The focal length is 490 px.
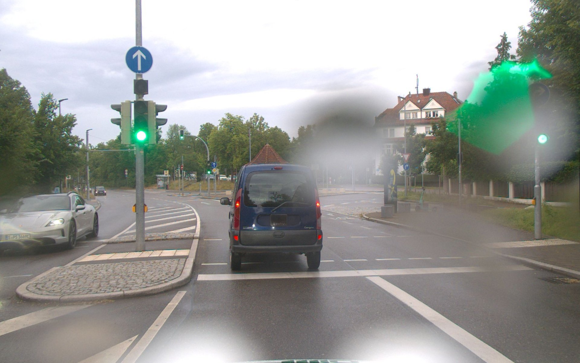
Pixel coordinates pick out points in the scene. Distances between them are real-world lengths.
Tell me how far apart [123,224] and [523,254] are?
51.3ft

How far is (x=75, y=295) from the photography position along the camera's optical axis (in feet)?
21.5

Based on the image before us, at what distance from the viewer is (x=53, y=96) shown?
35.1 meters

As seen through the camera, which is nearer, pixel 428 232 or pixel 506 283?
pixel 506 283

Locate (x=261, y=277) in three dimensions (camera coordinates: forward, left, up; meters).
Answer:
(8.00, 0.55, -1.54)

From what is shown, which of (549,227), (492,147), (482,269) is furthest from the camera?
(492,147)

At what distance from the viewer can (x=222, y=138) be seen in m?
79.5

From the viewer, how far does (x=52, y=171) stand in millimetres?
35331

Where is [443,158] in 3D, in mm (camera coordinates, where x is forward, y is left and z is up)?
(37789, -11554, 1487)

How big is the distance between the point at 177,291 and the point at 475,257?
6272mm

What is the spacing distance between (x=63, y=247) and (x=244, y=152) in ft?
215

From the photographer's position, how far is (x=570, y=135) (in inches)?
600

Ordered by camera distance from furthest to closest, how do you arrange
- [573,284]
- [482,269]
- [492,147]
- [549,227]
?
[492,147]
[549,227]
[482,269]
[573,284]

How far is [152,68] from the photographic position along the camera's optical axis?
1091 centimetres

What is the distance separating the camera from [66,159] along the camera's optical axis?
3495cm

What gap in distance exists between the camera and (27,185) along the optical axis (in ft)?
103

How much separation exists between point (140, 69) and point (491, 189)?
35.1 metres

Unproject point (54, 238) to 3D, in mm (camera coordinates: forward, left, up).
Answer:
(11900, 5871, -1392)

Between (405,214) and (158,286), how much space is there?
1592 centimetres

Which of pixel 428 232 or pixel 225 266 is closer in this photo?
pixel 225 266

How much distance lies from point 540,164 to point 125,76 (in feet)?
102

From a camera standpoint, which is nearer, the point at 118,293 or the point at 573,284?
the point at 118,293

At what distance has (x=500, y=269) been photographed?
343 inches
